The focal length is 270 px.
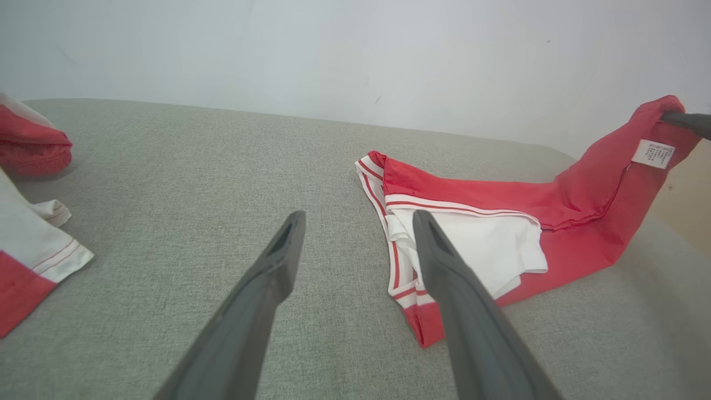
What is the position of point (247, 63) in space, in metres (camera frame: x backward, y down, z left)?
(-0.514, -0.293, 0.215)

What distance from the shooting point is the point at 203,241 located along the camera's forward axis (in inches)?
8.30

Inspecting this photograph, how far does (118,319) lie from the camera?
0.162 metres

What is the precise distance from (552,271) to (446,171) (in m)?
0.174

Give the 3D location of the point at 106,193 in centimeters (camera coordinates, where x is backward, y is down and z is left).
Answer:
(-22.7, -1.7, 22.1)

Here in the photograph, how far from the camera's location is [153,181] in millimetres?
247

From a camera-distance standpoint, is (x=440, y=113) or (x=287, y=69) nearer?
(x=287, y=69)

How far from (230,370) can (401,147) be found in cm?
39.3

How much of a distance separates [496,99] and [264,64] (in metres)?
0.559

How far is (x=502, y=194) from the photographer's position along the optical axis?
13.09 inches

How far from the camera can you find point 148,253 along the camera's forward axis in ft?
0.639

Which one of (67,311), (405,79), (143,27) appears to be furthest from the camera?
(405,79)

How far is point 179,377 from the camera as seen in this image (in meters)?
0.051

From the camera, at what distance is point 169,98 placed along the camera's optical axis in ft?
1.706

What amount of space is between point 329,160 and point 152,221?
19.4 centimetres

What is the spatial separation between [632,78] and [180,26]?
1123 mm

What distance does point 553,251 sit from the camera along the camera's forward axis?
288 mm

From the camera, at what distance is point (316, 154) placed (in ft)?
1.111

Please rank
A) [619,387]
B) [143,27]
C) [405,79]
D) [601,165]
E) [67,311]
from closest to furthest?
[67,311]
[619,387]
[601,165]
[143,27]
[405,79]

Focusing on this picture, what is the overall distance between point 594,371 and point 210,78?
697 mm

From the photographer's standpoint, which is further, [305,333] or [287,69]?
[287,69]

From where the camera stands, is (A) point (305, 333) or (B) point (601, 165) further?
(B) point (601, 165)

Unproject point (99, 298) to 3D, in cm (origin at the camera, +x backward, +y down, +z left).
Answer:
(-16.7, 5.7, 17.0)
